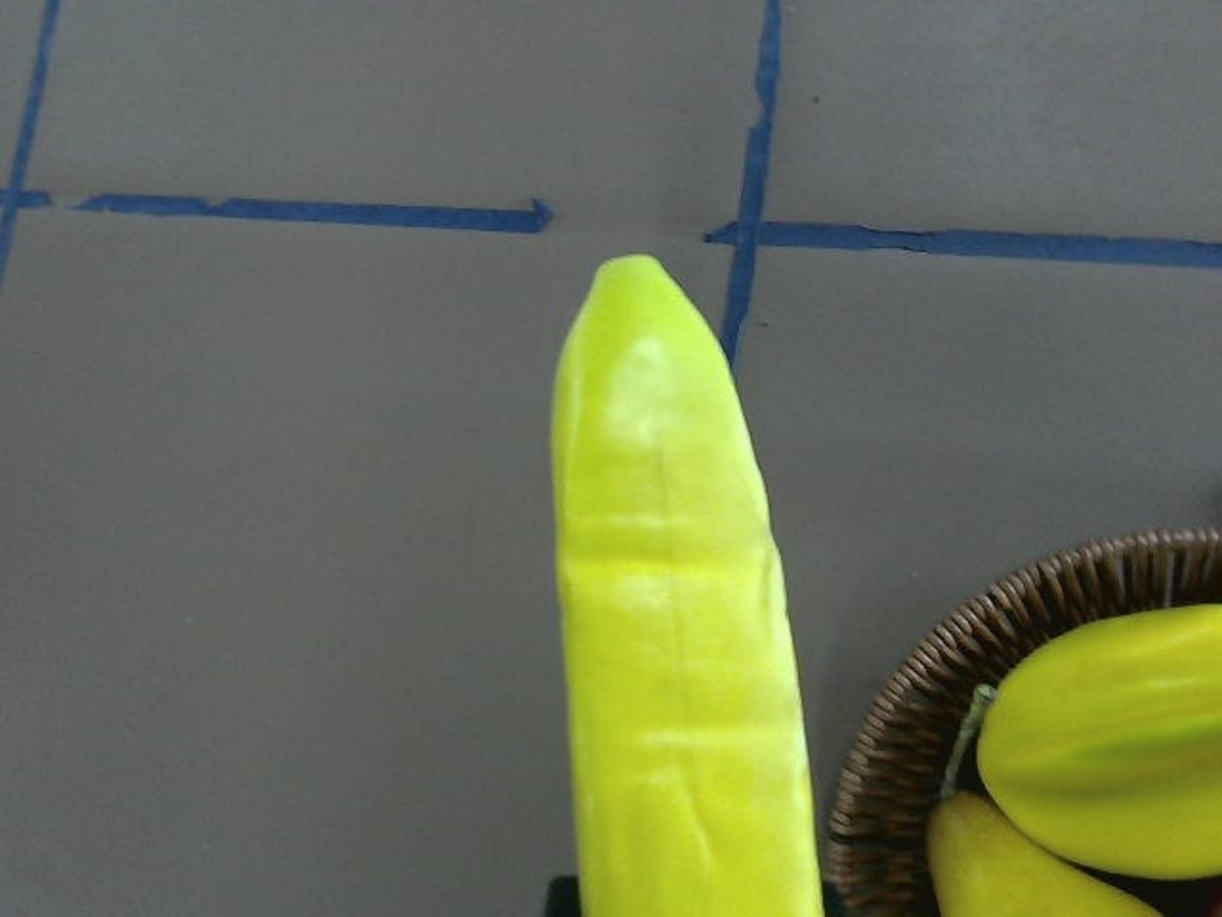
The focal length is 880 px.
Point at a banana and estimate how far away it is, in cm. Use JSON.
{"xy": [694, 812], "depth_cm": 11.3}
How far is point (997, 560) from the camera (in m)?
0.320
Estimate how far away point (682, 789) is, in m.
0.114
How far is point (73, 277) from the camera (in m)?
0.434
